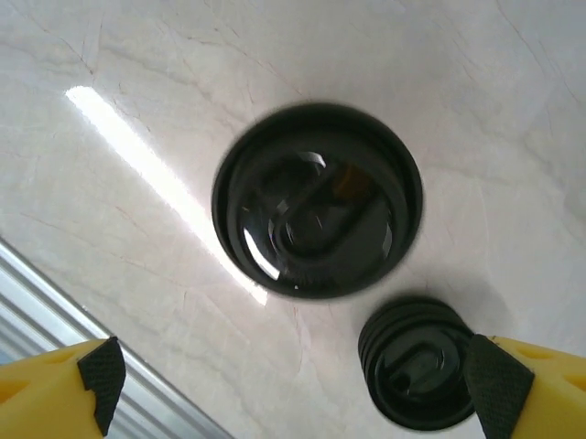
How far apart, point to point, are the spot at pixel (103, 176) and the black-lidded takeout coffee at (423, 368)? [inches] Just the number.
11.1

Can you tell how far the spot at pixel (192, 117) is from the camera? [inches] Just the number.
9.8

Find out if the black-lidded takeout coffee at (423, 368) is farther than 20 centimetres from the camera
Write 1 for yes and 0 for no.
1

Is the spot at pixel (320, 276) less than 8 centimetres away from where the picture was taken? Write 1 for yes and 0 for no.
0

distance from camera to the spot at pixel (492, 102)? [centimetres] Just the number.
24.3

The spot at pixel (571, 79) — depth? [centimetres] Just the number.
23.7

